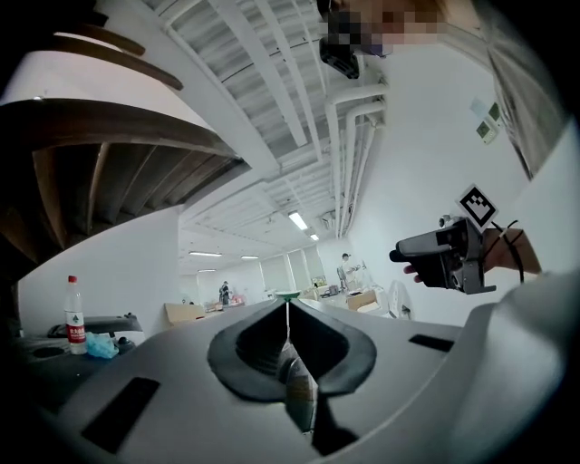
How far into the scene is point column 334, row 142, counting from the camera?
The camera is 44.5 inches from point column 334, row 142.
Compare point column 328, row 211 with point column 255, row 146: which one is closer to the camera?
Looks like point column 255, row 146.
what depth is point column 302, row 132 at
Approximately 40.6 inches.
Quick one: depth of point column 310, row 178?
Roughly 87.1 inches.
